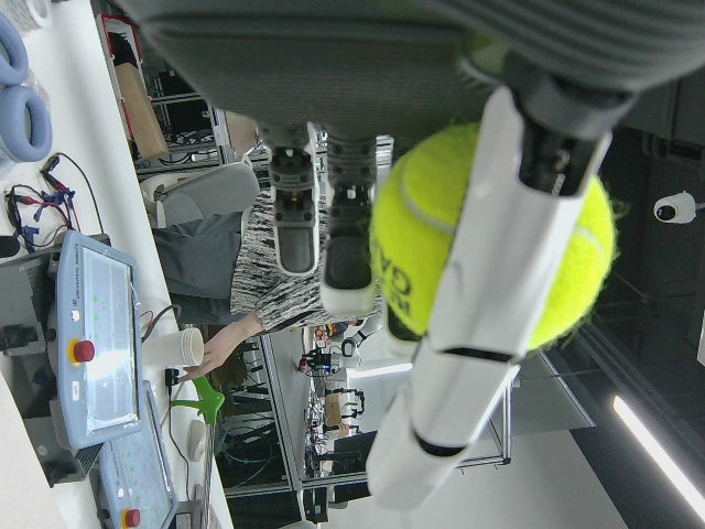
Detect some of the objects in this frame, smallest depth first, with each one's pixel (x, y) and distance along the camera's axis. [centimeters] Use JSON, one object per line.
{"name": "blue ring", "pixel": [13, 100], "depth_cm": 59.8}
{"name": "blue ring", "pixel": [13, 71], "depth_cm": 60.8}
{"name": "white plastic cup", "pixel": [185, 347], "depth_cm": 104.2}
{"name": "green plastic clamp", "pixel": [210, 401], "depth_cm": 122.6}
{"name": "gray chair", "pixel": [169, 198], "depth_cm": 169.2}

